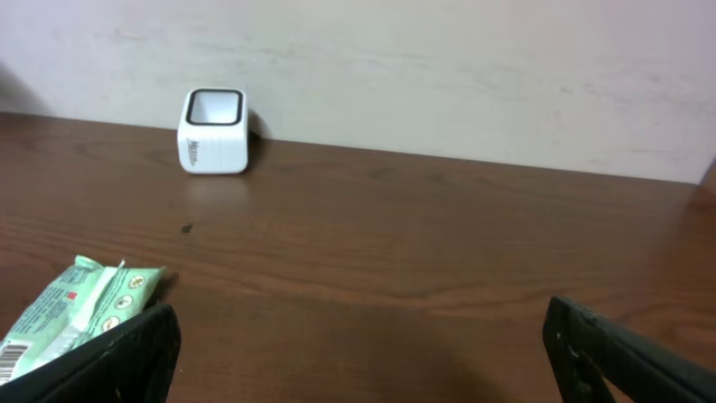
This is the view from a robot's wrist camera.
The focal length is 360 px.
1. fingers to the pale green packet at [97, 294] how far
Distance from the claw tips to the pale green packet is estimated at 0.261 meters.
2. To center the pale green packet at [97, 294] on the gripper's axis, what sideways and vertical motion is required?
Aligning the claw with the pale green packet at [97, 294] in gripper coordinates takes 0.193 meters left and 0.105 meters down.
